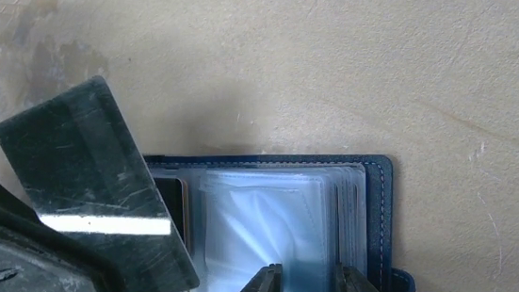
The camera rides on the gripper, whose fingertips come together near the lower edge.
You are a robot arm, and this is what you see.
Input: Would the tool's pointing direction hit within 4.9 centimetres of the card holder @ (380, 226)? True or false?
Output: True
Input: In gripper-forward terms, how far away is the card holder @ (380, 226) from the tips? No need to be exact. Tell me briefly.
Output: Still 2 centimetres.
